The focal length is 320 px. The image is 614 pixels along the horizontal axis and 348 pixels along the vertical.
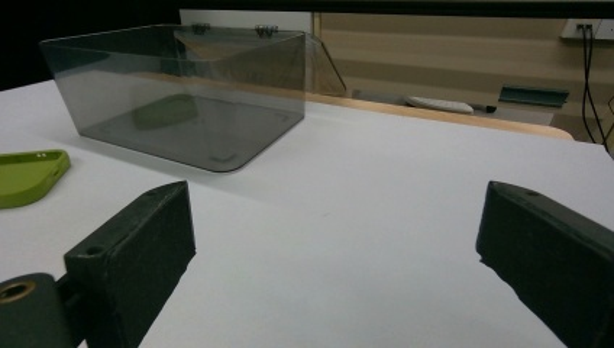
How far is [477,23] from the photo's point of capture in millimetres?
1141

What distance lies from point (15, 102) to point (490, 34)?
1.352 m

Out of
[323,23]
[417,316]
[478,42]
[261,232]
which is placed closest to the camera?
[417,316]

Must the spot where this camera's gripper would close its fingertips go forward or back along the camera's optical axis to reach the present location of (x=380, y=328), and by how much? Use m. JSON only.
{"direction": "forward", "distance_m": 0.042}

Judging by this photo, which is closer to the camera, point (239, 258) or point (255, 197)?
point (239, 258)

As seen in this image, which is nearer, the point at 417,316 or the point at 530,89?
the point at 417,316

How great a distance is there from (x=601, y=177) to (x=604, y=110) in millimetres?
1195

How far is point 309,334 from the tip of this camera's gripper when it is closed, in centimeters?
8.3

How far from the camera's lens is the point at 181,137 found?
27.4 cm

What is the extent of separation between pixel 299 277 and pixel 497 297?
108 millimetres

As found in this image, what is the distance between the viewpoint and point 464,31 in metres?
1.174

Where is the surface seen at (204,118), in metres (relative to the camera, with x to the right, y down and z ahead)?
(-0.081, -0.044, 0.252)

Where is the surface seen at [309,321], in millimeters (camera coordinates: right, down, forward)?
(1, 75, 159)

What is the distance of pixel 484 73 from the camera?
1.220 meters

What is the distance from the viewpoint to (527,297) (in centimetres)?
7.8

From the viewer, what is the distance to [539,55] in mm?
1109

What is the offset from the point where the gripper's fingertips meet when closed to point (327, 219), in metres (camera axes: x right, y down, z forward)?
(0.007, 0.027, 0.114)

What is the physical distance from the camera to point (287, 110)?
13.39 inches

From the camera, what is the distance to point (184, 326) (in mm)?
157

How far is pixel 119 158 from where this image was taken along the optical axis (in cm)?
30.7

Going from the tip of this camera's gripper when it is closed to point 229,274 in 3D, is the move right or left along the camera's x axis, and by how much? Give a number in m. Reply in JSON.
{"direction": "left", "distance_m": 0.054}

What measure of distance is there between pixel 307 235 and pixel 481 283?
0.106 meters

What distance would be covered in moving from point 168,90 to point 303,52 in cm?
15.4

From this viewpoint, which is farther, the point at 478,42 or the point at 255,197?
the point at 478,42

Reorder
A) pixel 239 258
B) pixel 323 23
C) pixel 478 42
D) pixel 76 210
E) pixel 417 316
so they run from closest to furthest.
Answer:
1. pixel 417 316
2. pixel 239 258
3. pixel 76 210
4. pixel 478 42
5. pixel 323 23

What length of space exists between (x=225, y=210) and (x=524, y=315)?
0.194 meters

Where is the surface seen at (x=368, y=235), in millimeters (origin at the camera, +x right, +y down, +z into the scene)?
(42, 42, 211)
